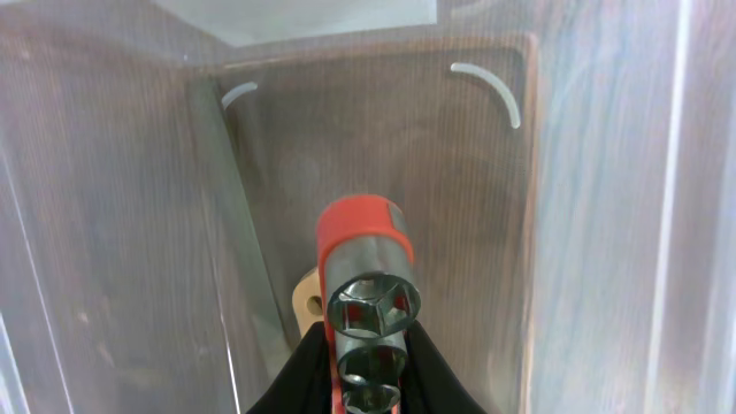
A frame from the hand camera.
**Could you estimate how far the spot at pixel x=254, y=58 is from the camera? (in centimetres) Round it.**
That's 18 centimetres.

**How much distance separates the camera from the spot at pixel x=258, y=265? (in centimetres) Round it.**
It's 20 centimetres away.

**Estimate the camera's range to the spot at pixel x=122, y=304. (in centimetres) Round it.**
It's 23 centimetres away.

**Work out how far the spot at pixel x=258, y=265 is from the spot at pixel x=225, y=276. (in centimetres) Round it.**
Roughly 2 centimetres in a straight line.

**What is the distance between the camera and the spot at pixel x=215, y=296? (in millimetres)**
Roughly 211 millimetres from the viewpoint.

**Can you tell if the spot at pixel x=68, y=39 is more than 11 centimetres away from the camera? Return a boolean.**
True

